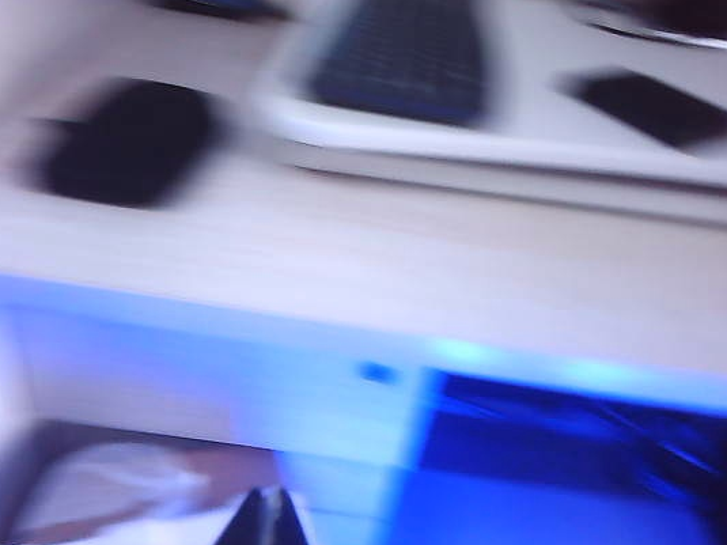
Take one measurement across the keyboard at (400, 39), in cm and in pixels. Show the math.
Real span ≈ 11.8 cm
Endpoints: (342, 30), (483, 53)
Span in pixels = sqrt((483 - 342)^2 + (53 - 30)^2) = 143 px
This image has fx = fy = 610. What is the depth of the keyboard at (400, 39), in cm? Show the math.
Depth = focal length * real span / span in pixels = 610 * 11.8 / 143 = 50.3 cm
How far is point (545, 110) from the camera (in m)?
0.468
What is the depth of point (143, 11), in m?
0.748
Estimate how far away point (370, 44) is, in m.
0.500
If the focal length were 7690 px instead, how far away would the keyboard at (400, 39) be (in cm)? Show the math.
Depth = focal length * real span / span in pixels = 7690 * 11.8 / 143 = 634.6 cm
